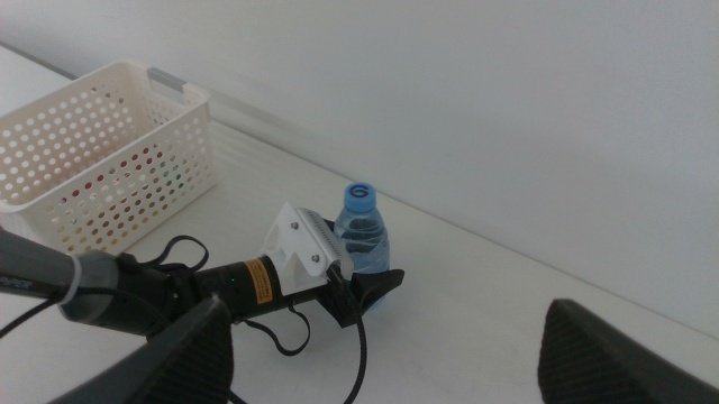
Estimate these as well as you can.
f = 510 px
remaining stroke from fingertips to the bottle - 36 cm
